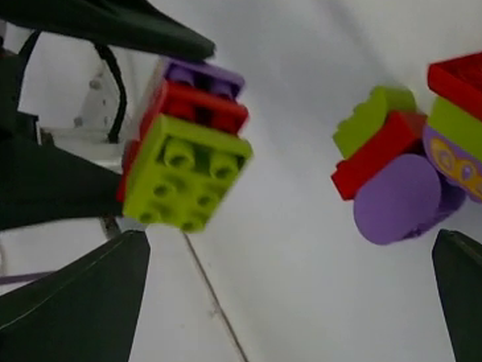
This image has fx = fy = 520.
> Using the green brick at pixel (186, 167) as the anchor, which vertical direction in the image is the glossy red rectangular brick at pixel (470, 81)? Answer up or down.
Up.
> If only the gripper can move, must it move right to line up with the glossy red rectangular brick at pixel (470, 81)?
Yes.
> In the picture, does the green brick at pixel (186, 167) sit to the left or to the right of the jaws of the gripper?
Left.
